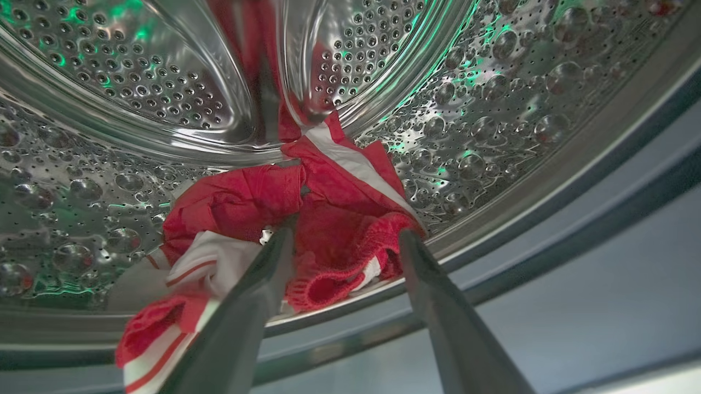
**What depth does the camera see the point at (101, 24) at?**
8.4 in

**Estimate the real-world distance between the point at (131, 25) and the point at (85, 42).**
1.7 in

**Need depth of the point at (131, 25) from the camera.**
8.8 in

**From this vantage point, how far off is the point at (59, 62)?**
8.7 in

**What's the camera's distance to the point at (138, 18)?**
8.7 in

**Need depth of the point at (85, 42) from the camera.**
8.6 in

